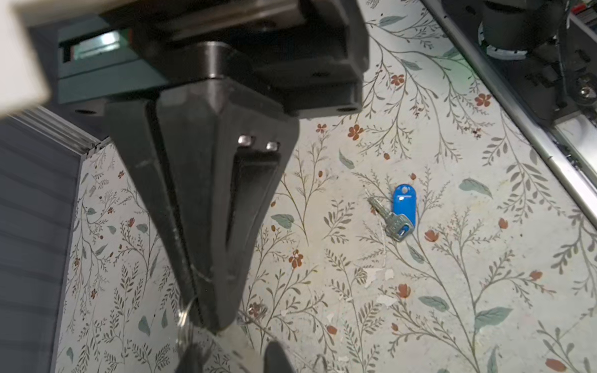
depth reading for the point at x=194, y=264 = 10.6 centimeters.
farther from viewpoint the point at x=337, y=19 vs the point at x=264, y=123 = The point at x=264, y=123.
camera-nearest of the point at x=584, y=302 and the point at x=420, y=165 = The point at x=584, y=302.
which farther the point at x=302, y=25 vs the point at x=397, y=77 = The point at x=397, y=77.
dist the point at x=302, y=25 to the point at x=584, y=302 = 32.3 centimeters.
